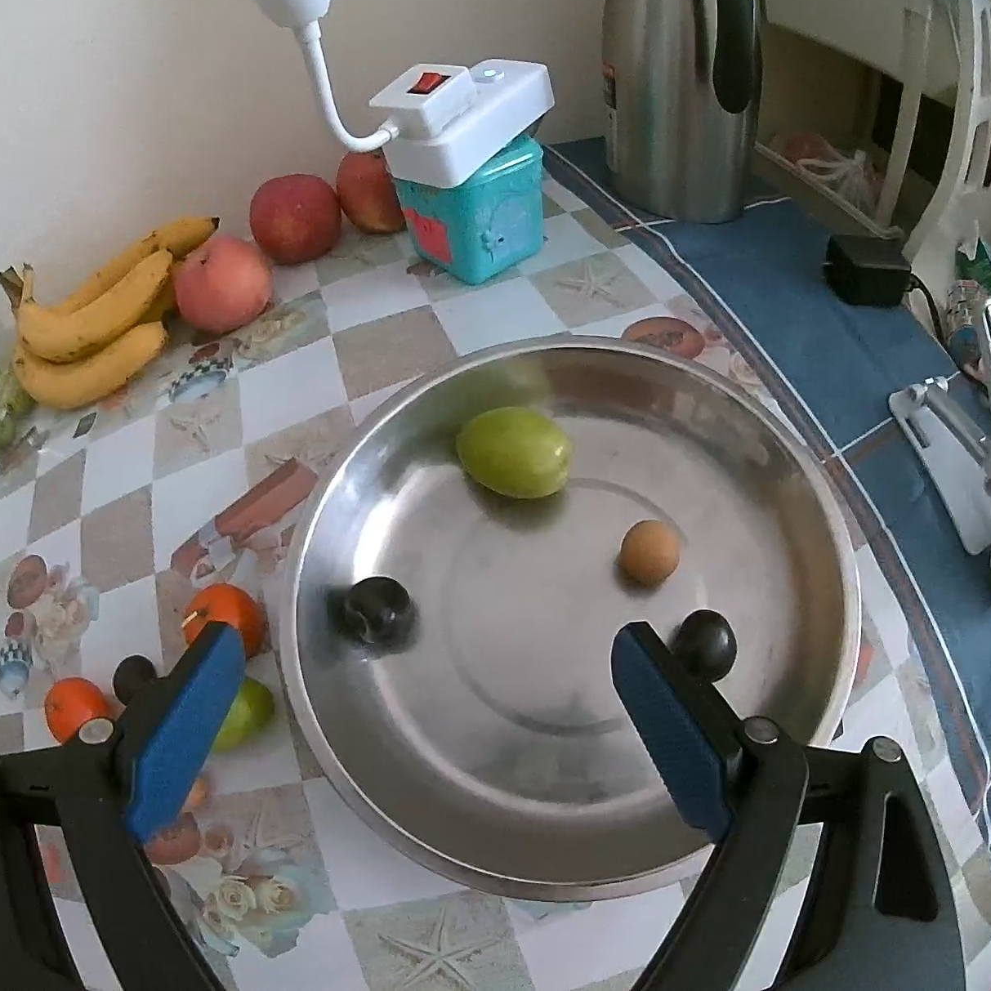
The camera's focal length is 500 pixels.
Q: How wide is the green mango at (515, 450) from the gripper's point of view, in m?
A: Roughly 0.052 m.
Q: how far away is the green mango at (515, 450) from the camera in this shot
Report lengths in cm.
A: It's roughly 20.6 cm from the lens.
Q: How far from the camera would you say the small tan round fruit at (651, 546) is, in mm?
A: The camera is 184 mm from the small tan round fruit at (651, 546).
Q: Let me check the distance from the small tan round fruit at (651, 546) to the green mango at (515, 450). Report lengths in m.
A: ~0.069 m
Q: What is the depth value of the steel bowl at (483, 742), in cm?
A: Roughly 18.2 cm from the viewpoint.
